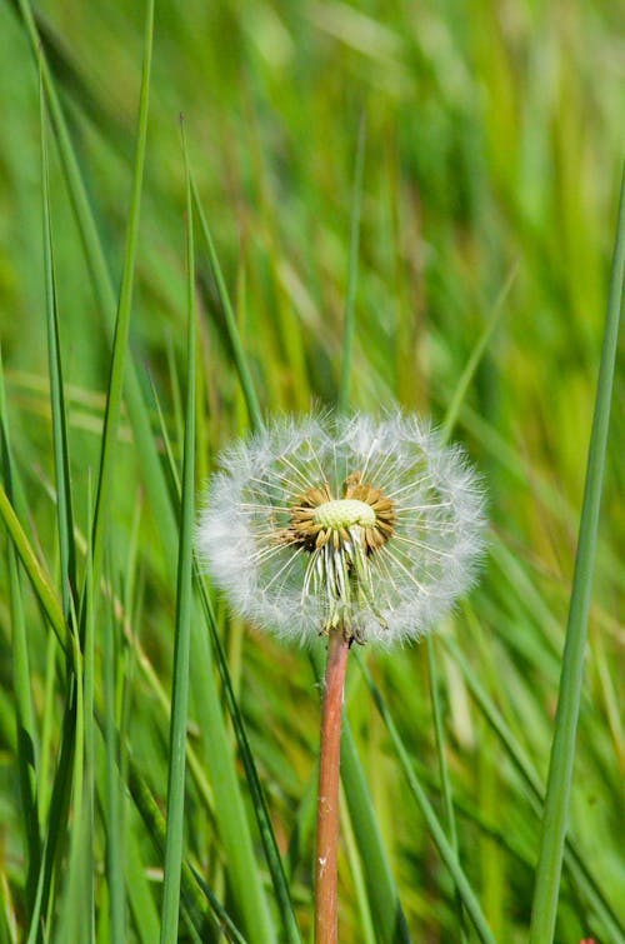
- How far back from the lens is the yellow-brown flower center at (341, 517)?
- Approximately 26.9 centimetres.
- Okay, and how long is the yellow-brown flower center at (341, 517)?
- Approximately 1.6 centimetres.
